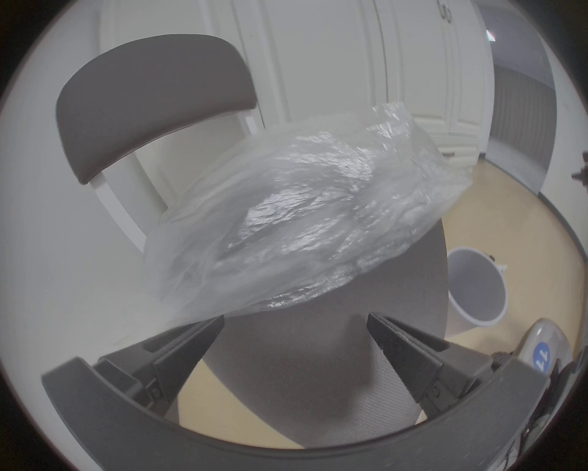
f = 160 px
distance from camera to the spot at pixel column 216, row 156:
0.40 m
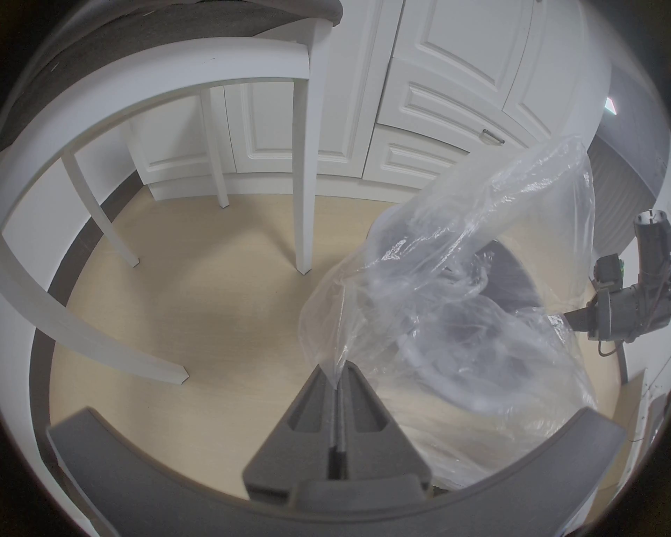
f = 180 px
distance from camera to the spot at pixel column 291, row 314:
0.35 m
